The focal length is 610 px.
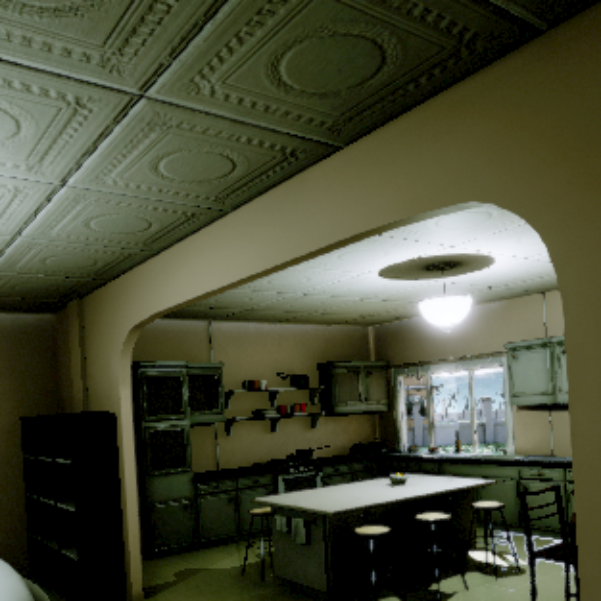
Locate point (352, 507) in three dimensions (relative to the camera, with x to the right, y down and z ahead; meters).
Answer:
(0.41, 1.64, 4.64)

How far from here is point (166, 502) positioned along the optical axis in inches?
262

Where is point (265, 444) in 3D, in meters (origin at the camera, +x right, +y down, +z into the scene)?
(-0.48, 2.01, 8.22)

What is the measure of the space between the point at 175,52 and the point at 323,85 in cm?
57

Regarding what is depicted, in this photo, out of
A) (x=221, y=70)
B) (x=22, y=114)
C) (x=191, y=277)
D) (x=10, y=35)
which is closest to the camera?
(x=10, y=35)

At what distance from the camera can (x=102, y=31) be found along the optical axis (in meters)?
2.05

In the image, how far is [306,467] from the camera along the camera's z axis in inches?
309

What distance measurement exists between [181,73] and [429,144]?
100 cm

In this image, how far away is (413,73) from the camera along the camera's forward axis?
245 cm

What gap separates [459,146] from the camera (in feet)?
8.24

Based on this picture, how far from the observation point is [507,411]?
7746 millimetres

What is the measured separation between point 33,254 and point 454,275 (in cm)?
382

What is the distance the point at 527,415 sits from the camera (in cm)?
754

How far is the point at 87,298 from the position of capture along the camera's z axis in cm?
589

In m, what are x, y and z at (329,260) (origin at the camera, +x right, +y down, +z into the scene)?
(0.23, -0.29, 5.19)

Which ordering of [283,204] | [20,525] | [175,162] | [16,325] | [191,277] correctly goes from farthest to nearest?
[16,325]
[20,525]
[191,277]
[283,204]
[175,162]

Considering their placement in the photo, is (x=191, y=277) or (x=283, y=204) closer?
(x=283, y=204)

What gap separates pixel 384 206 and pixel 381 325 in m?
6.94

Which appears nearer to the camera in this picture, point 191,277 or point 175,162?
point 175,162

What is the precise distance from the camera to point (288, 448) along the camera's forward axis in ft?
27.7

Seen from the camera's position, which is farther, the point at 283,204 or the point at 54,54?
the point at 283,204

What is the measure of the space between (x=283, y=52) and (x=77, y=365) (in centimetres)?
452

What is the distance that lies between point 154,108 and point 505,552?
553 centimetres
